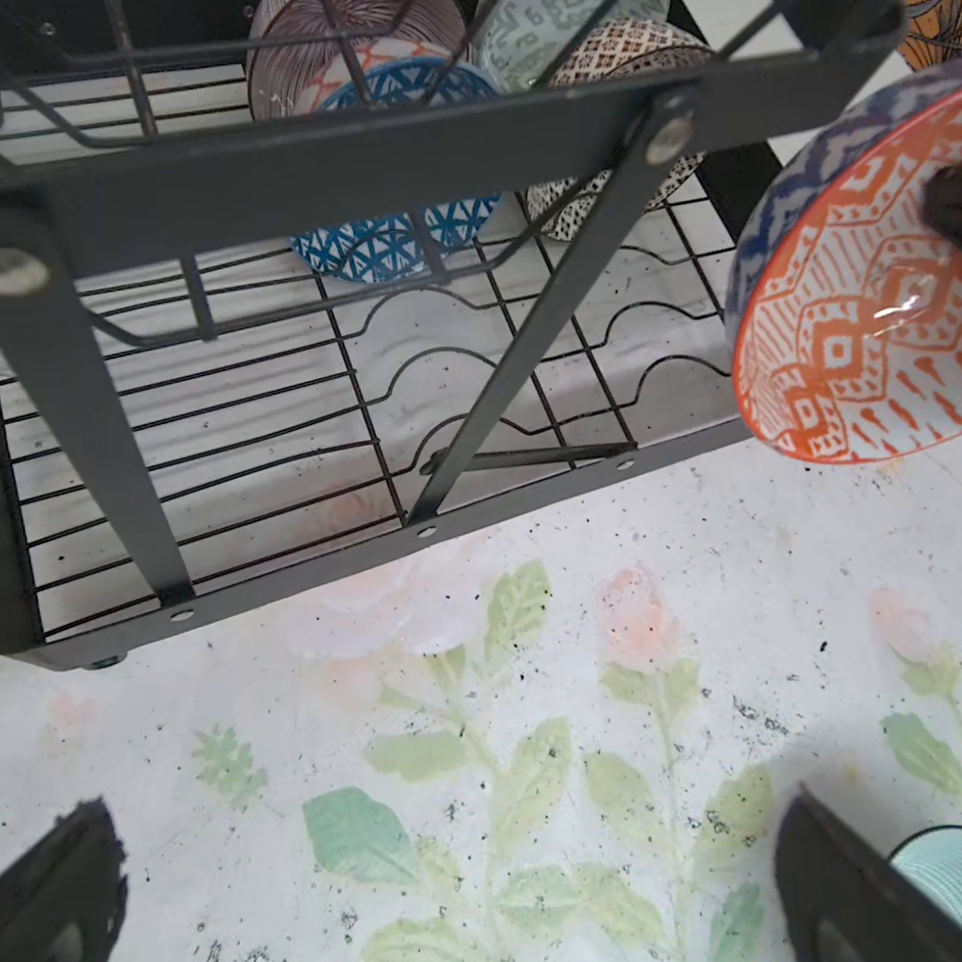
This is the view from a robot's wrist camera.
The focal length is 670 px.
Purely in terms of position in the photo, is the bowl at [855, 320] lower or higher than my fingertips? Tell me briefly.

In the photo, the bowl at [855, 320] appears higher than the fingertips.

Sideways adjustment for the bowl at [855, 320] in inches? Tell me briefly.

From here, 5.6 in right.

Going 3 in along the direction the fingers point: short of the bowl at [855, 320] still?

Yes.

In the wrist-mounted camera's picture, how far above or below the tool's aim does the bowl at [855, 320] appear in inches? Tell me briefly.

It's 1.0 in up.

